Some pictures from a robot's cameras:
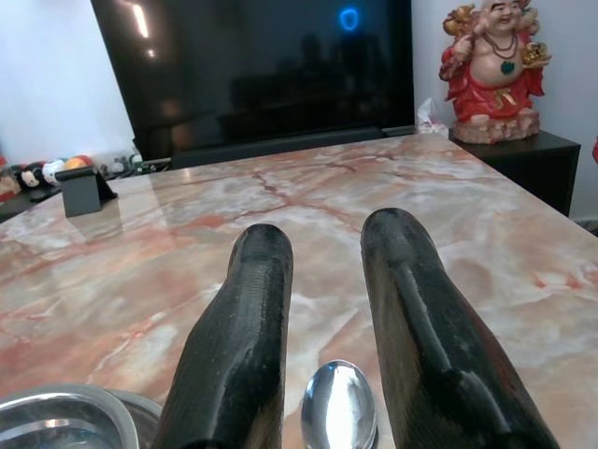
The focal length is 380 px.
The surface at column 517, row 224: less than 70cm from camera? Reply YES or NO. YES
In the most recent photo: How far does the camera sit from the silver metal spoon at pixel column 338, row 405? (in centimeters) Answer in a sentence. From the lens, the silver metal spoon at pixel column 338, row 405 is about 19.3cm away.
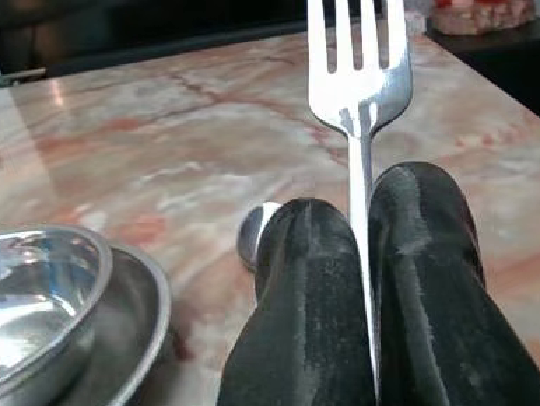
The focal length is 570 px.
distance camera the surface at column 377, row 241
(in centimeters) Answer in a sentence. The range from the camera to the surface at column 377, row 241 is 8.6cm.
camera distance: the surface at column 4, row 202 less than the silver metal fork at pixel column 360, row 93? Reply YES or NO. NO
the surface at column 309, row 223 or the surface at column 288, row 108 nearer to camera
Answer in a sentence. The surface at column 309, row 223 and the surface at column 288, row 108 differ in depth, and the closer of them is the surface at column 309, row 223.
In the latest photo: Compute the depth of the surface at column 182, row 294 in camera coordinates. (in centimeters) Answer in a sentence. The surface at column 182, row 294 has a depth from the camera of 32.9cm.
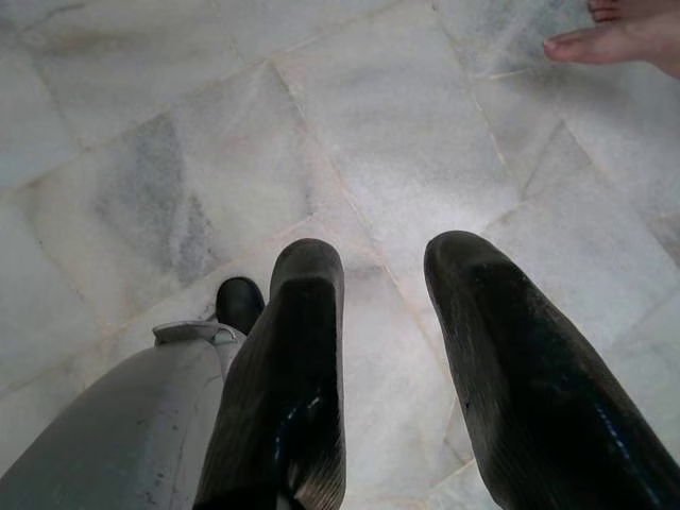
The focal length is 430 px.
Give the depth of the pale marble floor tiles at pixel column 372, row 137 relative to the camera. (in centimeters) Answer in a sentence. Relative to the camera, the pale marble floor tiles at pixel column 372, row 137 sit at a depth of 64.1cm.
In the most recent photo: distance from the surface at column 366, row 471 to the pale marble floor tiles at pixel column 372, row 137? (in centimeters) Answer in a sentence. The straight-line distance between the surface at column 366, row 471 and the pale marble floor tiles at pixel column 372, row 137 is 49.3cm.
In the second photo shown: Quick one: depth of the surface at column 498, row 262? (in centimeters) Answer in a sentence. Looking through the camera, the surface at column 498, row 262 is about 30.2cm away.
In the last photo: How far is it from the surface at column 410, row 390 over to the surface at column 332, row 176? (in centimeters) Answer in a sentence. Going straight from the surface at column 410, row 390 to the surface at column 332, row 176 covers 33.7cm.
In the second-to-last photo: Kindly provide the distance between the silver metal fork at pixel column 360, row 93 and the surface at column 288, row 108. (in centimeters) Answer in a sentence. The actual distance between the silver metal fork at pixel column 360, row 93 and the surface at column 288, row 108 is close to 47.9cm.
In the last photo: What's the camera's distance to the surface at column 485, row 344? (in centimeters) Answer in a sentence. The distance from the camera to the surface at column 485, row 344 is 6.4cm.
